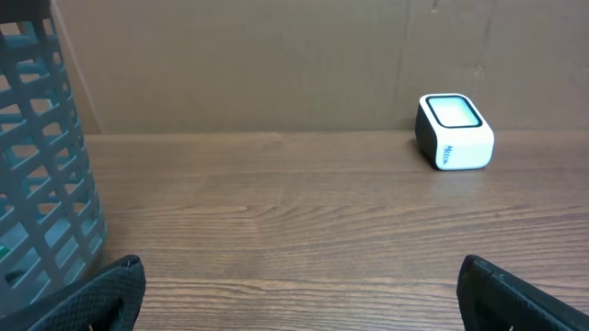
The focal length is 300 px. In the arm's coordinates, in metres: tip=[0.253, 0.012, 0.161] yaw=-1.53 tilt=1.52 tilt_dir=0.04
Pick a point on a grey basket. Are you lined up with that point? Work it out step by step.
Grey basket: at (51, 222)
Spot straight below the gripper: below the picture
Error right in the picture ≈ -0.185 m
Error up in the picture ≈ 0.108 m
Picture right, in the arm's axes = (cos(yaw), sin(yaw)) = (cos(-1.53), sin(-1.53)) = (0.041, -0.999)
Picture up, in the arm's axes = (-sin(yaw), cos(yaw)) = (0.999, 0.041)
Move = error right · picture right + error up · picture up = -0.185 · (0.041, -0.999) + 0.108 · (0.999, 0.041) = (0.100, 0.189) m
Goal = tip + move = (0.253, 0.012) + (0.100, 0.189) = (0.353, 0.201) m
Distance to move = √(0.100² + 0.189²) = 0.214 m
Lined up (within 0.02 m)? 0.214 ≥ 0.02, so no
